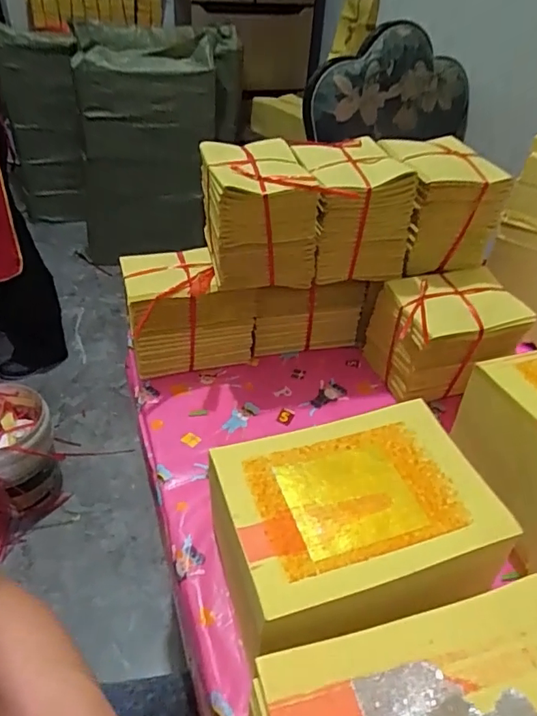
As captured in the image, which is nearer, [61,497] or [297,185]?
[297,185]

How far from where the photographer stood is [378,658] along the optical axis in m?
0.347

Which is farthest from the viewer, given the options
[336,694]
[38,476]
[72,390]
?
[72,390]

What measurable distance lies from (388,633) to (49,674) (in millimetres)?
224

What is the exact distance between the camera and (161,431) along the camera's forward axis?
0.647 metres

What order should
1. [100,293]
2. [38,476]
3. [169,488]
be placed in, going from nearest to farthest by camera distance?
[169,488] → [38,476] → [100,293]

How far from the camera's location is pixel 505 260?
0.794m

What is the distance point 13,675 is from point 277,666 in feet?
0.529

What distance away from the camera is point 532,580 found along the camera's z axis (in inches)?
15.36

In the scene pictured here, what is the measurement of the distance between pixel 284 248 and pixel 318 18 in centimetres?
182.0

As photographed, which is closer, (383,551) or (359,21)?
(383,551)

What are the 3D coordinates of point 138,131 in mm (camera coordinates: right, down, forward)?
(-544, -945, 2171)

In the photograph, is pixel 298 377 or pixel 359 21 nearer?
pixel 298 377

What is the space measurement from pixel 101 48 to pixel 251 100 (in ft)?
2.570

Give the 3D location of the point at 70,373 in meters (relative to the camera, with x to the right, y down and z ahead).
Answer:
(-0.707, 0.056, 1.824)

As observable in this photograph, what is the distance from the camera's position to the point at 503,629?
1.194 ft

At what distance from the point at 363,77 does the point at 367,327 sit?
2.377ft

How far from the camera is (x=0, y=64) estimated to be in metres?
2.287

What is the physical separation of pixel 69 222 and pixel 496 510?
2.591 metres

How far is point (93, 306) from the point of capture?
2098 millimetres

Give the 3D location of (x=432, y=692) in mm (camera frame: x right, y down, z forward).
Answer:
(107, 218, 332)

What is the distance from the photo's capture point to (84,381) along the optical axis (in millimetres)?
1775

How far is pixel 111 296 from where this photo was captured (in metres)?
2.183
